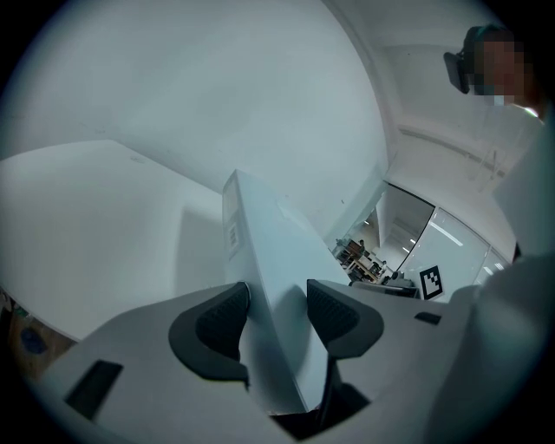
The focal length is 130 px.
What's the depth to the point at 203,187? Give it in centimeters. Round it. Around 56cm.
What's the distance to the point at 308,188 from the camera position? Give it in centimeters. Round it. Around 103cm.
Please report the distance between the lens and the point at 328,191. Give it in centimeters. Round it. Somewhere near 118cm.
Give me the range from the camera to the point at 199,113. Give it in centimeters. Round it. Looks like 45cm.
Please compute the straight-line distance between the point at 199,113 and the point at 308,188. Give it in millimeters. The distance is about 873mm.
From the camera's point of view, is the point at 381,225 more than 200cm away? yes
